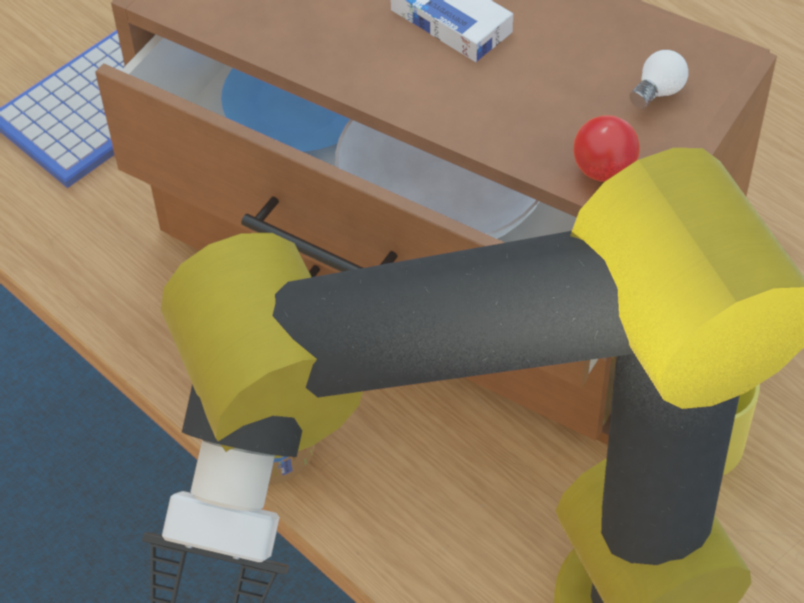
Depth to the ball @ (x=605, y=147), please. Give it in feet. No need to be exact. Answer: about 4 feet
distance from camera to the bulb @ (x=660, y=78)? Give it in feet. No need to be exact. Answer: about 4 feet
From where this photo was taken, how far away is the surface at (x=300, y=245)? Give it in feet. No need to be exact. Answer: about 4 feet
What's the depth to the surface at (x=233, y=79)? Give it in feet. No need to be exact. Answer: about 5 feet
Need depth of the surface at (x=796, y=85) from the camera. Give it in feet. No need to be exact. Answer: about 6 feet
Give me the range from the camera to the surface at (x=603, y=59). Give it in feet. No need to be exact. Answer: about 5 feet
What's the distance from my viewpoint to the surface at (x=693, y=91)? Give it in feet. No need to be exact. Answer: about 4 feet
